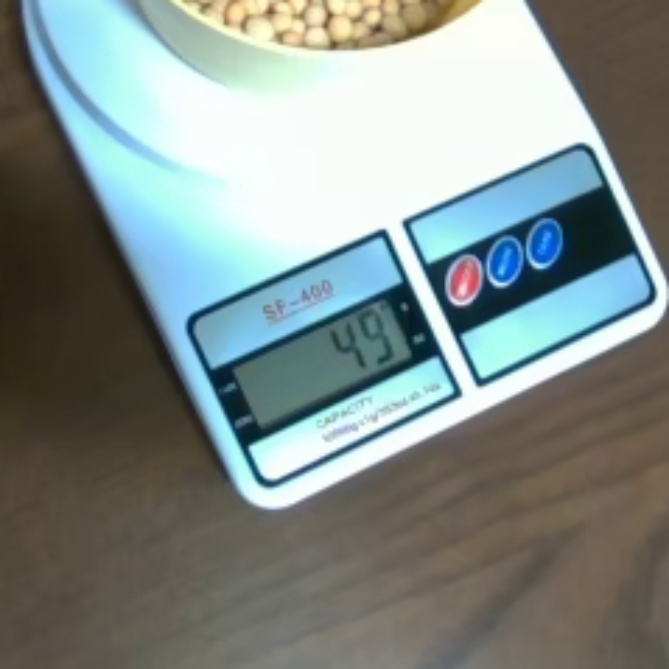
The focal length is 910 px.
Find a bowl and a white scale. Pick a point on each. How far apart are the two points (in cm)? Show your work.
Bowl: pixel (261, 65), depth ~ 22.6 cm
White scale: pixel (384, 244), depth ~ 27.3 cm
Difference in the image plane ~ 5.2 cm
Depth difference = 27.3 - 22.6 = 4.7 cm
Distance = sqrt(difference in the image plane**2 + depth difference**2) = sqrt(5.2**2 + 4.7**2) = 7.0 cm
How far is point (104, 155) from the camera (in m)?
0.27
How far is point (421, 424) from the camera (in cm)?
27.2
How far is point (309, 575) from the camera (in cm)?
27.6
